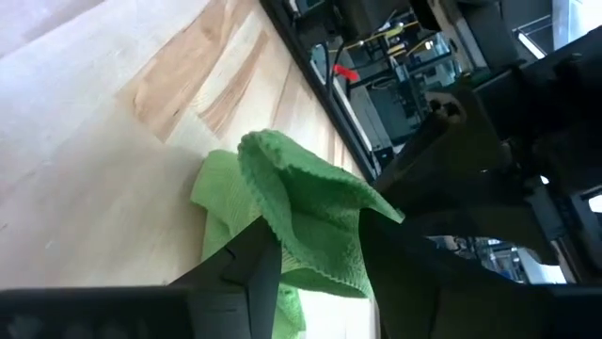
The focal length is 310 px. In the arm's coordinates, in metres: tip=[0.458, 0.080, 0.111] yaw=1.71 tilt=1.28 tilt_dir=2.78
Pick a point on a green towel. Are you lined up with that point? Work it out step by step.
Green towel: at (275, 183)
Going straight down, the gripper lands at: (321, 223)
Gap right in the image ≈ -0.021 m
Gap up in the image ≈ 0.006 m
Image right, in the arm's axes = (cos(yaw), sin(yaw)) = (cos(1.71), sin(1.71)) = (-0.139, 0.990)
Image up, in the arm's axes = (-sin(yaw), cos(yaw)) = (-0.990, -0.139)
Move = gap right · image right + gap up · image up = -0.021 · (-0.139, 0.990) + 0.006 · (-0.990, -0.139) = (-0.003, -0.022) m
Target = tip + move = (0.458, 0.080) + (-0.003, -0.022) = (0.455, 0.058) m
Distance to move = √((-0.003)² + (-0.022)²) = 0.022 m
Lined up (within 0.02 m)? 0.022 ≥ 0.02, so no
